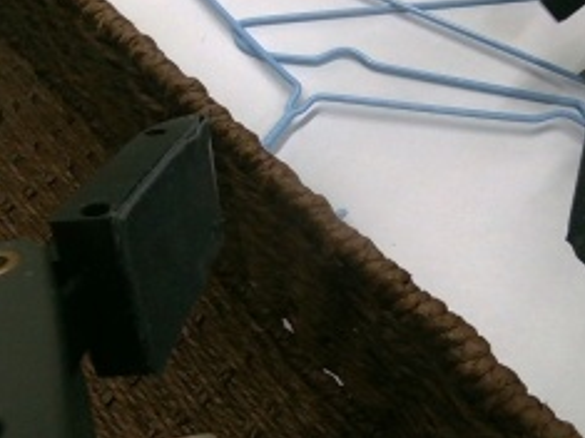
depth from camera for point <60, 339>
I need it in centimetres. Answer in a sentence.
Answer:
That's 6.6 cm.
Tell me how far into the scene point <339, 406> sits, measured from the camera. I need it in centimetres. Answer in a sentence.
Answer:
I'd estimate 21.6 cm.
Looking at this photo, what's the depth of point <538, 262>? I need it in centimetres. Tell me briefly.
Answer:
Roughly 25.5 cm from the viewpoint.
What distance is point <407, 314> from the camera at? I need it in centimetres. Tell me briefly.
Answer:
Approximately 11.9 cm.
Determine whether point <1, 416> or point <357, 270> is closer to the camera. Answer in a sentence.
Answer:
Point <1, 416> is closer to the camera.
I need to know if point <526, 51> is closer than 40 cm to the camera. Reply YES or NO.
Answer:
YES
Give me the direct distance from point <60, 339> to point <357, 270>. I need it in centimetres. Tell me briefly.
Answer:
Close to 7.4 cm.
